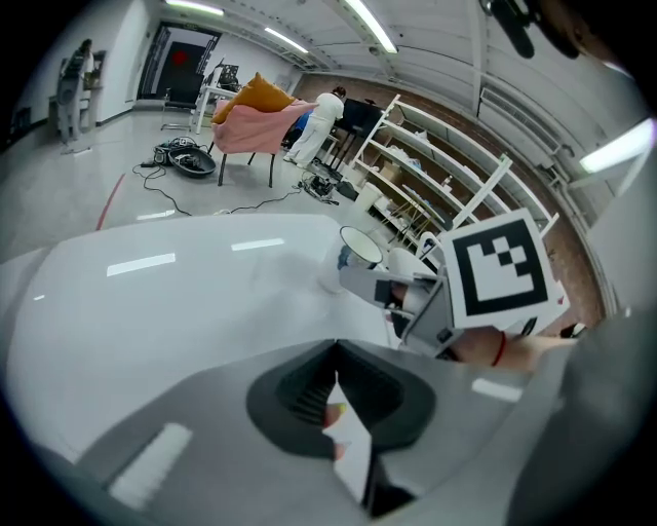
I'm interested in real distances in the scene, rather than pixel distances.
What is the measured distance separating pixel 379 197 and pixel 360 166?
0.994 m

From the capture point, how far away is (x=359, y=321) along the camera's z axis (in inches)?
9.94

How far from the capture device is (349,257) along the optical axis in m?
0.198

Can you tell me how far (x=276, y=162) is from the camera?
1.947 m

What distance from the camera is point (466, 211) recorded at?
1597 mm

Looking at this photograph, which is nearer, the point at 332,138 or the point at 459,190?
the point at 459,190

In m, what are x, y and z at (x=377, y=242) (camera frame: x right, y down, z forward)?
(0.502, -0.222, 1.730)

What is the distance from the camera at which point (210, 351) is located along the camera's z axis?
0.118 meters

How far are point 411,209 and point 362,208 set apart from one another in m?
0.916

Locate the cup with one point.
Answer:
(357, 251)

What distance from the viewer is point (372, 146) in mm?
2684

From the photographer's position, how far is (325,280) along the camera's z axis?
0.240m

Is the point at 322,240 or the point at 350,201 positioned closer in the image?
the point at 322,240

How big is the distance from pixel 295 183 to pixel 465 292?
1969 mm

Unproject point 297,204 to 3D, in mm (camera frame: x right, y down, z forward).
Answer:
(-333, -527, 1349)

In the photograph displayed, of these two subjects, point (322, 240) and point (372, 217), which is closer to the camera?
point (322, 240)

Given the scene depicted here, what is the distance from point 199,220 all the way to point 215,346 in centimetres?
20.5

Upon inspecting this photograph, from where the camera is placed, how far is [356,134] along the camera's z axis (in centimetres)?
252.4
